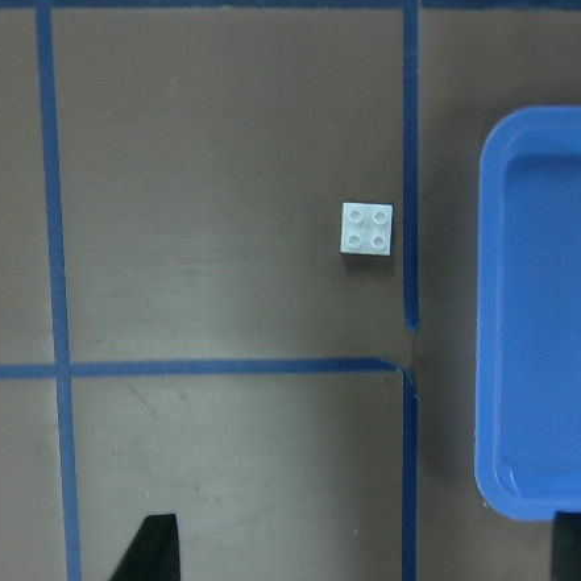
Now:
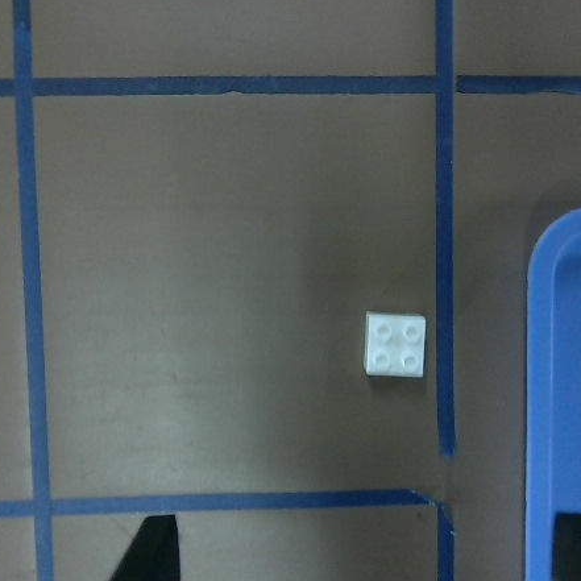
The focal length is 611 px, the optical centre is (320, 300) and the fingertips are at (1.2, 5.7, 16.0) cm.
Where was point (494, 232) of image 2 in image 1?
[453, 132]
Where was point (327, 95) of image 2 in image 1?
[307, 9]
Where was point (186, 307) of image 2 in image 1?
[187, 197]
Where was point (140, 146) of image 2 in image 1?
[145, 55]
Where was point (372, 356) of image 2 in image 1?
[346, 237]
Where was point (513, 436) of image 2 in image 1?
[468, 314]
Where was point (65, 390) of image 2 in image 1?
[81, 268]
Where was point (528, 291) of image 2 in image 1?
[480, 182]
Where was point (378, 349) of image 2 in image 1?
[351, 231]
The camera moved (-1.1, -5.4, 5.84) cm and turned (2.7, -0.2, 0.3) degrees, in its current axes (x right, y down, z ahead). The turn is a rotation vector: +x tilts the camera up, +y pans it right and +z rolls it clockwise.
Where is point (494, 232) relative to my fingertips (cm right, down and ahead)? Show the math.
In image 1: (453, 132)
Lens distortion: small
With the camera's turn undone = (453, 132) rotated by (-2.7, 0.2, -0.3) degrees = (453, 162)
Shift in y = 162 − 232 = -70 px
Pixels from centre = 162 − 300 = -138 px
Depth = (focal length × move down − pixels from centre × move ahead) / shift = (611 × (-5.4) − (-138) × 5.84) / (-70) = (-3299.4 − (-805.92)) / (-70) = -2493.48 / (-70) = 35.6 cm
Right of the camera = (x − centre x) × depth / focal length = (494 − 320) × 35.6 / 611 = 10.1 cm
Down from the camera = (y − centre y) × depth / focal length = (232 − 300) × 35.6 / 611 = -4.0 cm
Offset = (right, down, depth) − fingertips = (10.1, -4.0, 35.6) − (1.2, 5.7, 16.0) = (8.9, -9.7, 19.6) cm
Between the fingers? no
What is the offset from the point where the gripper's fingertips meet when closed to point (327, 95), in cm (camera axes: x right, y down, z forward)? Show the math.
In image 1: (307, 9)
Lens distortion: small
With the camera's turn undone = (307, 9) rotated by (-2.7, 0.2, -0.3) degrees = (308, 44)
Shift in y = 44 − 95 = -51 px
Pixels from centre = 44 − 300 = -256 px
Depth = (focal length × move down − pixels from centre × move ahead) / shift = (611 × (-5.4) − (-256) × 5.84) / (-51) = (-3299.4 − (-1495.04)) / (-51) = -1804.36 / (-51) = 35.4 cm
Right of the camera = (x − centre x) × depth / focal length = (327 − 320) × 35.4 / 611 = 0.4 cm
Down from the camera = (y − centre y) × depth / focal length = (95 − 300) × 35.4 / 611 = -11.9 cm
Offset = (right, down, depth) − fingertips = (0.4, -11.9, 35.4) − (1.2, 5.7, 16.0) = (-0.8, -17.6, 19.4) cm
Between the fingers? no
